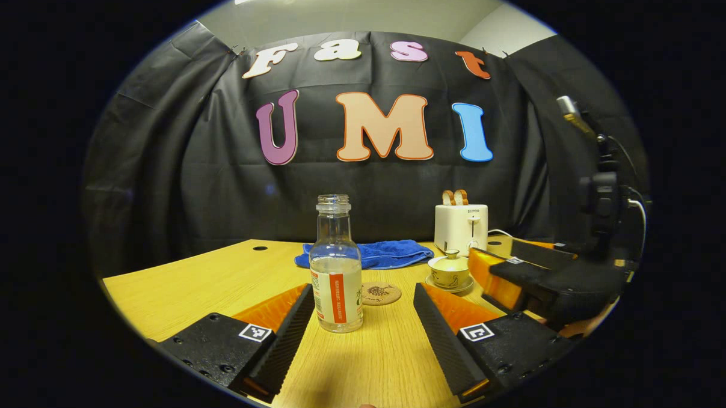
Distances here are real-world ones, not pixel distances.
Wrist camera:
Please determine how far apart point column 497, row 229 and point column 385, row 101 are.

Measured point to point, point column 497, row 229 and point column 385, row 101 are 28 inches apart.

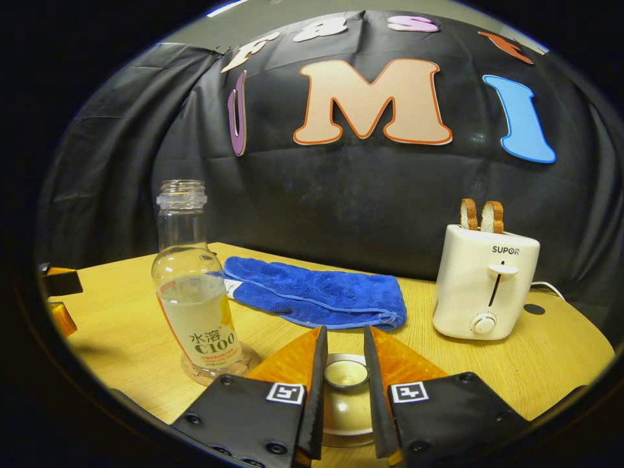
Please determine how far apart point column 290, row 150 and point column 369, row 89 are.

Measured point to point, point column 290, row 150 and point column 369, row 89 are 11 inches apart.

